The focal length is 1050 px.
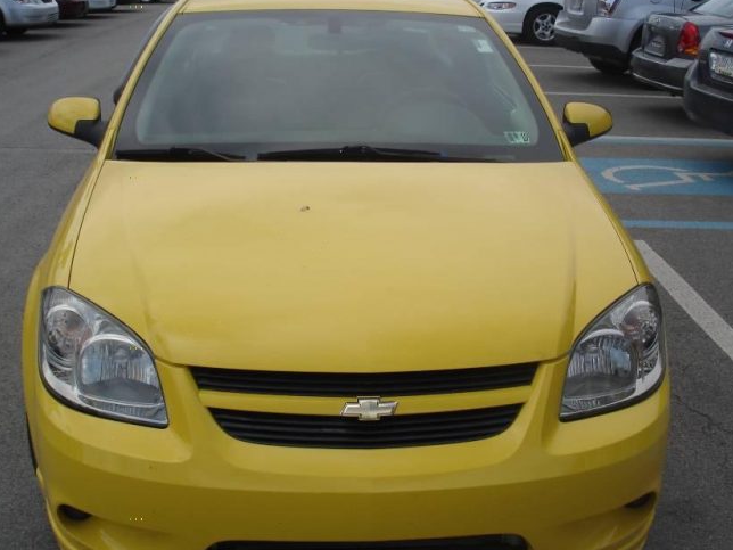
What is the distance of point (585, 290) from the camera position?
9.53ft

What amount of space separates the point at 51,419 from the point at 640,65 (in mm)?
10391

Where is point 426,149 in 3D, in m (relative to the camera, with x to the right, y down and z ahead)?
(0.22, -0.45, 3.81)

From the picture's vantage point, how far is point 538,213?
3.32m

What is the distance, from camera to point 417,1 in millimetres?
4622

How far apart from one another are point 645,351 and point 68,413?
5.10 feet

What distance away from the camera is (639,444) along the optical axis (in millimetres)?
2697

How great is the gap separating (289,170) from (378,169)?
1.00 feet

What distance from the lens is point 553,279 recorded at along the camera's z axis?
291cm

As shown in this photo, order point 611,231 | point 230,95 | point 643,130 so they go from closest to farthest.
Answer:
point 611,231 → point 230,95 → point 643,130

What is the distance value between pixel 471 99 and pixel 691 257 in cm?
311

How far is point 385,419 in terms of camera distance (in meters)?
2.56

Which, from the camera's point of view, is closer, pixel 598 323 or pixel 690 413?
pixel 598 323

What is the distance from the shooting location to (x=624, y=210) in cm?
796

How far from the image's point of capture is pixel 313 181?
3.47 metres

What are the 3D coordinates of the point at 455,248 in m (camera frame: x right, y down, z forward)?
(0.26, -0.08, 3.03)

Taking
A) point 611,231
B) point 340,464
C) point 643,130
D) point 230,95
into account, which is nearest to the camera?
point 340,464

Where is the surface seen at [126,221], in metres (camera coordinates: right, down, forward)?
(-0.73, -0.16, 3.20)

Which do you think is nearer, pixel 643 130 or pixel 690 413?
pixel 690 413

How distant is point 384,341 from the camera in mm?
2623

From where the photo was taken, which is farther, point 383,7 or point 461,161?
point 383,7

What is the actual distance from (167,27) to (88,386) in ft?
7.01

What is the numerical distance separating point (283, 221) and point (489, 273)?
664mm
